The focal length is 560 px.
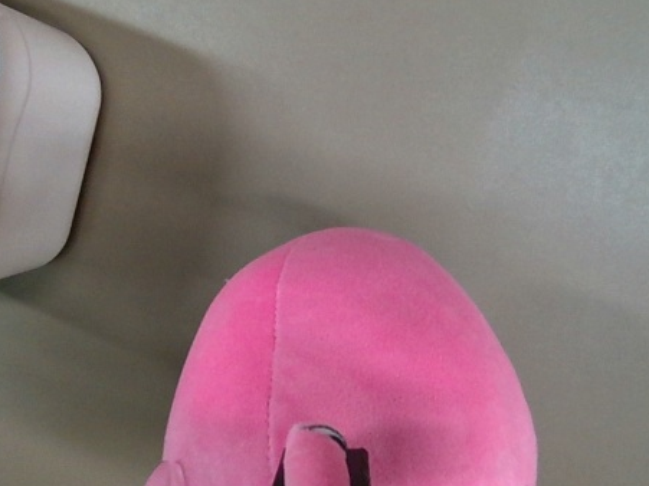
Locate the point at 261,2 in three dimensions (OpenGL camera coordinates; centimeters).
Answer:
(-4.5, 17.6, -42.2)

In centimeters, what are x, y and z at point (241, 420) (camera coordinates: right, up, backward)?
(-2.6, -5.5, -17.2)

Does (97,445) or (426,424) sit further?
(97,445)

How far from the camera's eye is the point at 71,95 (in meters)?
0.412

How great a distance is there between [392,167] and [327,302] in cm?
23.5

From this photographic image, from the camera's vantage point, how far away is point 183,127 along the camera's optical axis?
0.451 meters

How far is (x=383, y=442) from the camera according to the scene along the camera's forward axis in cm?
16.2

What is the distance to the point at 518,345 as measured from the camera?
0.401m

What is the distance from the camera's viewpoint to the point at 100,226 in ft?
1.589

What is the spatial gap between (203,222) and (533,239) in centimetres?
25.5

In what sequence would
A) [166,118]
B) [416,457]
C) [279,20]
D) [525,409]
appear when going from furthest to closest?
[166,118] > [279,20] > [525,409] > [416,457]

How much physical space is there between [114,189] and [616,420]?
17.11 inches

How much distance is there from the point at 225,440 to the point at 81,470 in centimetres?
43.6

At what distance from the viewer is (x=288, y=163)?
432 millimetres

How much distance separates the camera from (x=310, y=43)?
1.363ft

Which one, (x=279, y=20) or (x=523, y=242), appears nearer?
(x=523, y=242)

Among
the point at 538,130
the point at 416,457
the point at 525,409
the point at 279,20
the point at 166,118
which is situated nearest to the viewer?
the point at 416,457

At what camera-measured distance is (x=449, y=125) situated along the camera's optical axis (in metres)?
0.396

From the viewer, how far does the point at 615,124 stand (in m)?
0.365

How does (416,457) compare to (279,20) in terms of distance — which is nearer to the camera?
(416,457)

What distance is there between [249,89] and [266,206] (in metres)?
0.088

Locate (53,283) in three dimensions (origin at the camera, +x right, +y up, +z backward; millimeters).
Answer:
(-238, -37, -505)

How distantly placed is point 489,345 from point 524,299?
0.220 m
